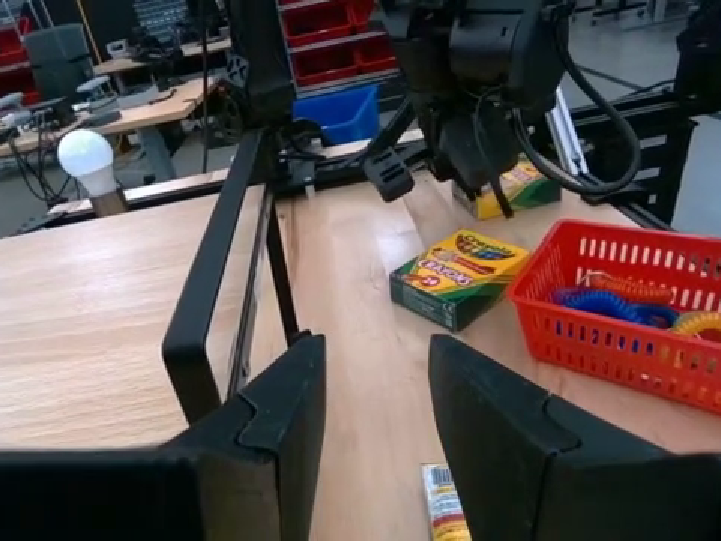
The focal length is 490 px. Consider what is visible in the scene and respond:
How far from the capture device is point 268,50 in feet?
1.860

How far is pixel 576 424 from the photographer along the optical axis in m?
0.066

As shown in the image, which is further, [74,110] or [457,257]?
[74,110]

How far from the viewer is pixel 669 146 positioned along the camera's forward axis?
26.77 inches

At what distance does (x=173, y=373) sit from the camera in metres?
0.114

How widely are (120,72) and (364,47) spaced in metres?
1.800

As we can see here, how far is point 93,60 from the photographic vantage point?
11.026ft

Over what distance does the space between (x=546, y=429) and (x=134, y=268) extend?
21.0 cm

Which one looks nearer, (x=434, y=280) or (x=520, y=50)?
(x=520, y=50)

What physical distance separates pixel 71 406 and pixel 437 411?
0.124m

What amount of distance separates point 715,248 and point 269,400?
1.160 ft

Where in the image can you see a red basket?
[670,323]

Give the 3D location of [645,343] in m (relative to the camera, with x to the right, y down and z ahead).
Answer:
(0.159, 0.041, 0.278)

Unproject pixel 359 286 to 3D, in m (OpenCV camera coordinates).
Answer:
(-0.001, 0.015, 0.453)

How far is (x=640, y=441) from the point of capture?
63 mm

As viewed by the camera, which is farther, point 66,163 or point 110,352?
point 66,163

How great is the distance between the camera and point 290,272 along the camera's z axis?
0.496 meters

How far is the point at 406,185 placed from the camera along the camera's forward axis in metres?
0.454
